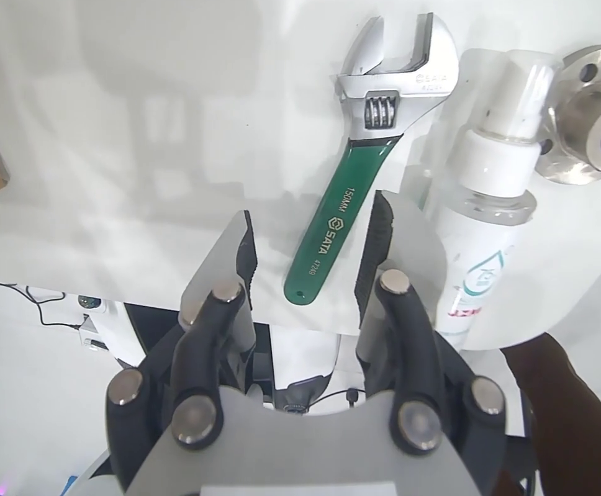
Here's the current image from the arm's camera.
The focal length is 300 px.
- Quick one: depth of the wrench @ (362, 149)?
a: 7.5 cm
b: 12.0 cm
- b
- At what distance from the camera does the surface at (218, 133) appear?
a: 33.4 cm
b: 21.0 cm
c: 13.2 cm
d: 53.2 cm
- c
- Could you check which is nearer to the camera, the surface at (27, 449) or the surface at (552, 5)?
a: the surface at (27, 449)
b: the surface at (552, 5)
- b
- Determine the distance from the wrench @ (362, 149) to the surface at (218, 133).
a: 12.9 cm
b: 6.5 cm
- b
